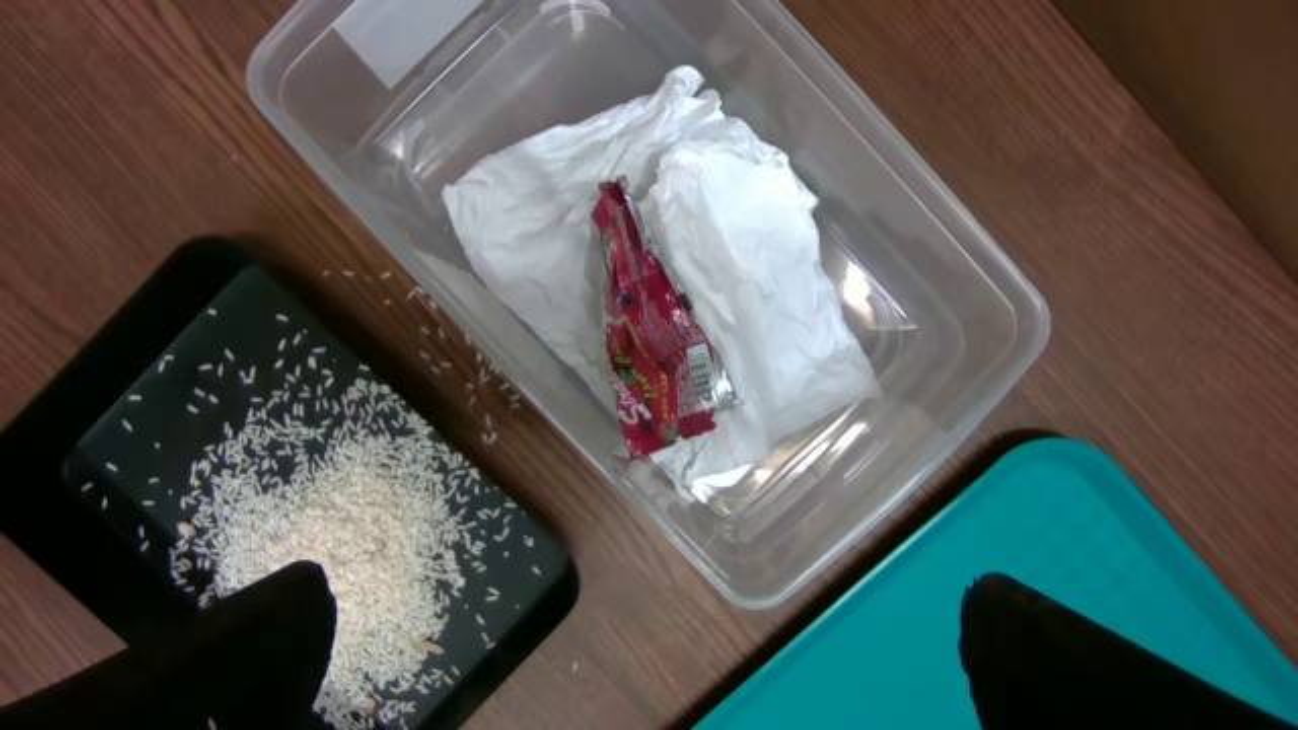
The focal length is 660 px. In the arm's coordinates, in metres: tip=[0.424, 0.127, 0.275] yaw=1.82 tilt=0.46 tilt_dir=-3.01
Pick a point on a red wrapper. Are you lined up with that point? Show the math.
Red wrapper: at (670, 378)
Spot straight below the gripper: (622, 438)
Error right in the picture: about 0.023 m
Error up in the picture: about 0.029 m
Picture right, in the arm's axes = (cos(yaw), sin(yaw)) = (cos(1.82), sin(1.82)) = (-0.247, 0.969)
Picture up, in the arm's axes = (-sin(yaw), cos(yaw)) = (-0.969, -0.247)
Move = error right * picture right + error up * picture up = 0.023 * (-0.247, 0.969) + 0.029 * (-0.969, -0.247) = (-0.034, 0.015) m
Target = tip + move = (0.424, 0.127) + (-0.034, 0.015) = (0.390, 0.142) m
Distance to move = sqrt((-0.034)^2 + 0.015^2) = 0.037 m
Lined up (within 0.02 m)? 0.037 >= 0.02, so no
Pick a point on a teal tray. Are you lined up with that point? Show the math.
Teal tray: at (1051, 524)
Spot straight below the gripper: (622, 438)
Error right in the picture: about 0.252 m
Error up in the picture: about -0.055 m
Picture right, in the arm's axes = (cos(yaw), sin(yaw)) = (cos(1.82), sin(1.82)) = (-0.247, 0.969)
Picture up, in the arm's axes = (-sin(yaw), cos(yaw)) = (-0.969, -0.247)
Move = error right * picture right + error up * picture up = 0.252 * (-0.247, 0.969) + (-0.055) * (-0.969, -0.247) = (-0.009, 0.258) m
Target = tip + move = (0.424, 0.127) + (-0.009, 0.258) = (0.415, 0.385) m
Distance to move = sqrt((-0.009)^2 + 0.258^2) = 0.258 m
Lined up (within 0.02 m)? 0.258 >= 0.02, so no
